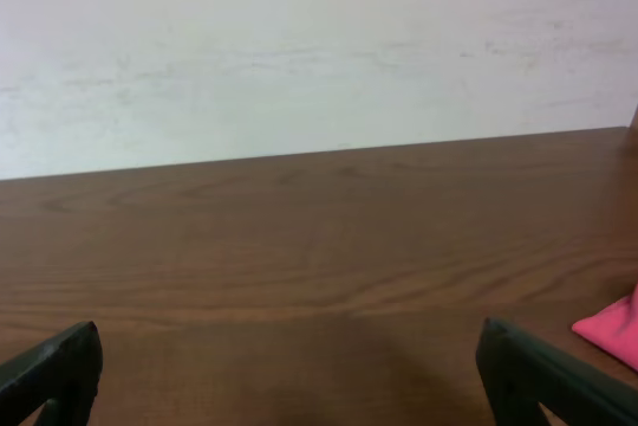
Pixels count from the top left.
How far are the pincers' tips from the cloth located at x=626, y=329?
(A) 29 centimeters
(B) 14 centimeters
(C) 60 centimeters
(A)
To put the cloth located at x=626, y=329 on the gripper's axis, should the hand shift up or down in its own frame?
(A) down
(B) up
(A)
